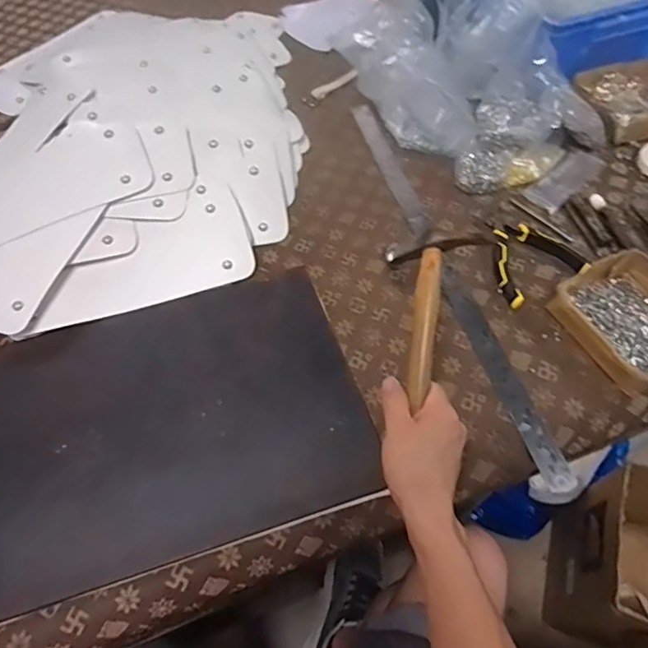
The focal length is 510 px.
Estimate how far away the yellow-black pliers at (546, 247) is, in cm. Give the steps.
Opposite edges: (493, 263), (588, 263)
True span across the line of sight ≈ 11.7 cm
Span in the image = 588 − 493 = 95 px
Depth = focal length × true span ÷ span in the image = 510 × 11.7 ÷ 95 = 62.8 cm
